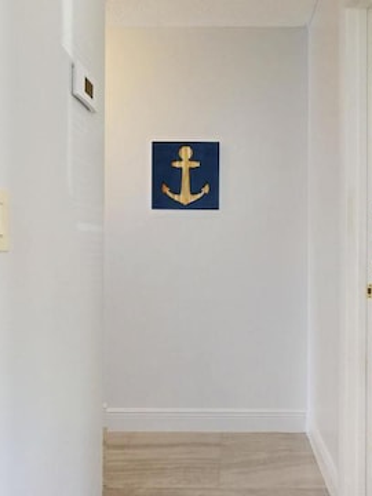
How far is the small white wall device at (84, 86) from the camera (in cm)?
137.0
